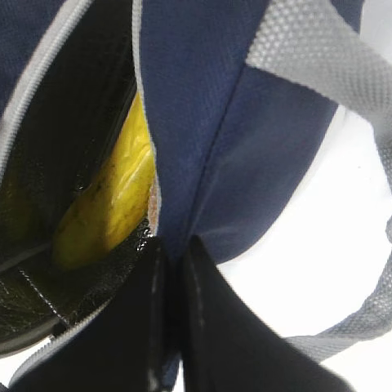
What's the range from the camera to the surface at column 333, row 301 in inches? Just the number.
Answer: 11.7
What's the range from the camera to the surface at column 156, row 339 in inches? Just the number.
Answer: 2.8
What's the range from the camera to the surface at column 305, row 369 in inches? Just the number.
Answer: 2.4
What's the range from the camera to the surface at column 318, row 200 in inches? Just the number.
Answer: 11.5
